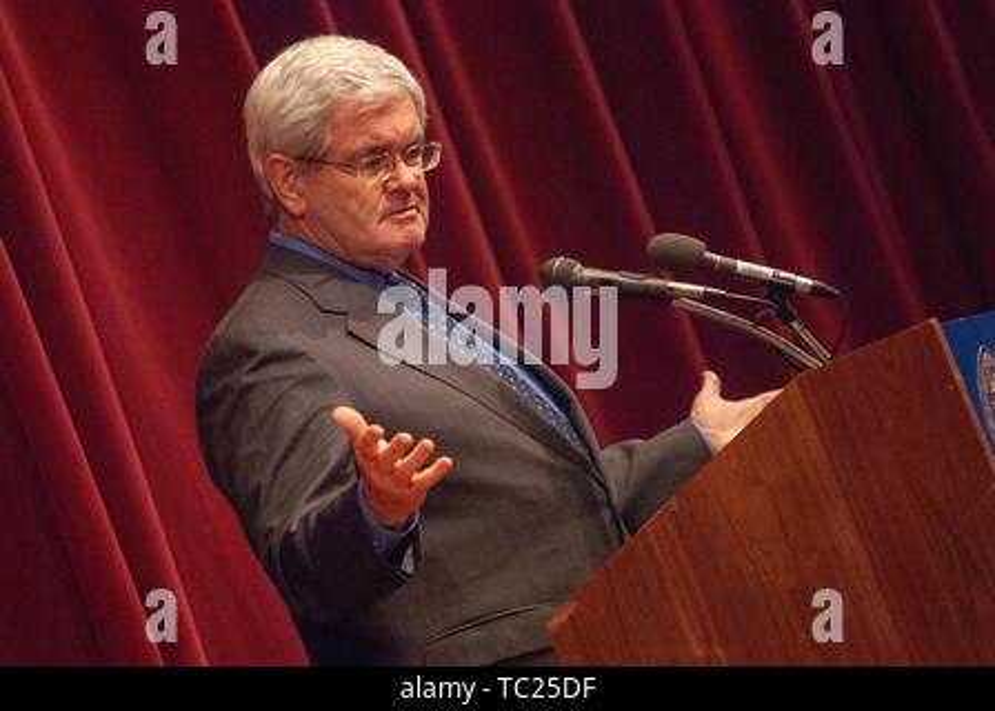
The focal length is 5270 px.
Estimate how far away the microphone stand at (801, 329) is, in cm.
526.6
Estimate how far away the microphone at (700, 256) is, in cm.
531.8
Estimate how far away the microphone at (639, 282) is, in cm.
526.3
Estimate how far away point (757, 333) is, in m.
5.243
